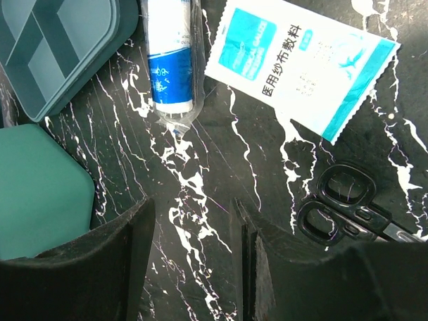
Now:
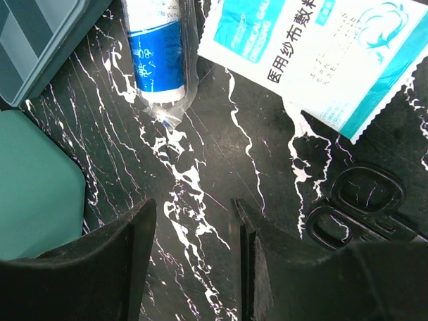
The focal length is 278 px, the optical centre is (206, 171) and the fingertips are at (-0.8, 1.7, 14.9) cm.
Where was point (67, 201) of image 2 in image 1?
[75, 209]
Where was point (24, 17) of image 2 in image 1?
[57, 45]
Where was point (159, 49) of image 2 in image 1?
[174, 69]
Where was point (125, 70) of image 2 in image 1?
[141, 88]
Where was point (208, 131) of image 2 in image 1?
[211, 140]
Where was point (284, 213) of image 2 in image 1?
[277, 211]
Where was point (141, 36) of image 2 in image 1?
[159, 58]
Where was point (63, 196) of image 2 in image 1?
[72, 204]
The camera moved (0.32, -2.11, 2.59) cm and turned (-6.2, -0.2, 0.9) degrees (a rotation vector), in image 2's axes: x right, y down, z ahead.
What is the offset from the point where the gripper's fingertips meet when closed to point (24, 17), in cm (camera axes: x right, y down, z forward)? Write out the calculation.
Match in image 1: (57, 45)
Lens distortion: small
With the camera's turn undone = (57, 45) rotated by (6.2, 0.2, -0.9) degrees = (47, 10)
Shift in x = 47 - 24 = 23 px
Pixels from centre = 47 - 206 = -159 px
Depth = (focal length · move right - pixels from centre · move ahead) / shift = (278 · 0.32 - (-159) · 2.59) / 23 = (88.96 - (-411.81)) / 23 = 500.77 / 23 = 21.8 cm
Right of the camera ≈ -14.5 cm
Down from the camera ≈ -12.3 cm
Offset = (right, down, depth) - fingertips = (-14.5, -12.3, 21.8) - (-0.8, 1.7, 14.9) = (-13.7, -14.0, 6.9) cm
Between the fingers? no
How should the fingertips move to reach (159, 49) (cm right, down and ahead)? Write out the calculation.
Match in image 1: (174, 69)
Lens distortion: small
With the camera's turn undone = (174, 69) rotated by (6.2, 0.2, -0.9) degrees = (172, 34)
Shift in y = 34 - 49 = -15 px
Pixels from centre = 34 - 171 = -137 px
Depth = (focal length · move down - pixels from centre · move ahead) / shift = (278 · (-2.11) - (-137) · 2.59) / (-15) = (-586.58 - (-354.83)) / (-15) = -231.75 / (-15) = 15.4 cm
Right of the camera = (x - centre x) · depth / focal length = (159 - 206) · 15.4 / 278 = -2.6 cm
Down from the camera = (y - centre y) · depth / focal length = (49 - 171) · 15.4 / 278 = -6.8 cm
Offset = (right, down, depth) - fingertips = (-2.6, -6.8, 15.4) - (-0.8, 1.7, 14.9) = (-1.8, -8.5, 0.5) cm
Between the fingers? no
